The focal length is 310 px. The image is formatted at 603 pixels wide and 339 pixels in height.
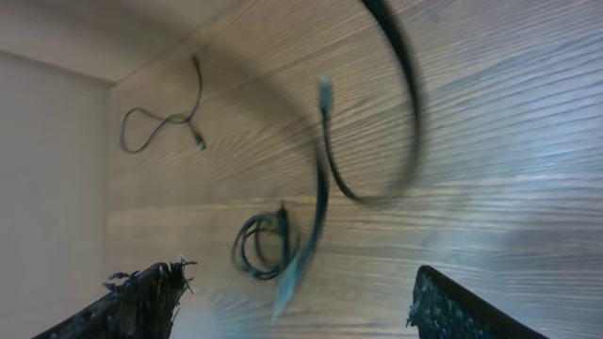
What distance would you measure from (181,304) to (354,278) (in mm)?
422

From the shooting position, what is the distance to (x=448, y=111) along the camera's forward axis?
1.105 feet

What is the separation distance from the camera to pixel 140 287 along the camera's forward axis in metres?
0.073

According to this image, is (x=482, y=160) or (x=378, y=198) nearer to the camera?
(x=482, y=160)

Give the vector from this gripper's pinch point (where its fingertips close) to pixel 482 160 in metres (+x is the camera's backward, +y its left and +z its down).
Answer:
(-0.219, -0.190, -0.043)

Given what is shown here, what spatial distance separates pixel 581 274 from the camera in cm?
26.4

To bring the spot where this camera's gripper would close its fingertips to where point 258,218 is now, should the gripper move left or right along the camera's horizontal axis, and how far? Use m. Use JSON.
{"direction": "left", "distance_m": 0.066}

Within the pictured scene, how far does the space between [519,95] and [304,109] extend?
0.869 ft

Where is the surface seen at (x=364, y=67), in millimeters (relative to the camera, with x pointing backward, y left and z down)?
(-404, -86, -133)

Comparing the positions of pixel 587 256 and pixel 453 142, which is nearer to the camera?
pixel 587 256

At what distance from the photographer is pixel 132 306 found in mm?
69

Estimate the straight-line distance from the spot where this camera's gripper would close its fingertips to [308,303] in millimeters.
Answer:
379

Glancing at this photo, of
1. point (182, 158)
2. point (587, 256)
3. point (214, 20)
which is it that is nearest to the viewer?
point (587, 256)

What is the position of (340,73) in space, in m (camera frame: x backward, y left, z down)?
(-0.425, -0.058, -0.131)

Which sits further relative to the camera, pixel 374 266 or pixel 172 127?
pixel 172 127

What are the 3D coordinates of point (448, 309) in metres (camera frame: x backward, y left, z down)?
(-0.074, -0.037, 0.035)

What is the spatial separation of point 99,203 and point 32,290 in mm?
253

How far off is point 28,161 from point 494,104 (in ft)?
3.245

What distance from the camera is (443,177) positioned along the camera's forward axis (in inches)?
13.25

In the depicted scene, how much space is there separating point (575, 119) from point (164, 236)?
719 millimetres

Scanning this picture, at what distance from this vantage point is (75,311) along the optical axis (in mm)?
824

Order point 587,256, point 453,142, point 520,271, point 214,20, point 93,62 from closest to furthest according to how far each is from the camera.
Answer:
point 587,256, point 520,271, point 453,142, point 214,20, point 93,62

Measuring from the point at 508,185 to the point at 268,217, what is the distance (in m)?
0.329

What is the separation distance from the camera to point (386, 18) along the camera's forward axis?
38.8cm

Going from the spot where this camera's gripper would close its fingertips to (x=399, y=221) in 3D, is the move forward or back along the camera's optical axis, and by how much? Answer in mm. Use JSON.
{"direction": "forward", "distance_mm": 269}

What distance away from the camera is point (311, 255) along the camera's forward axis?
439 millimetres

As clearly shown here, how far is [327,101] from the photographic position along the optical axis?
0.436 m
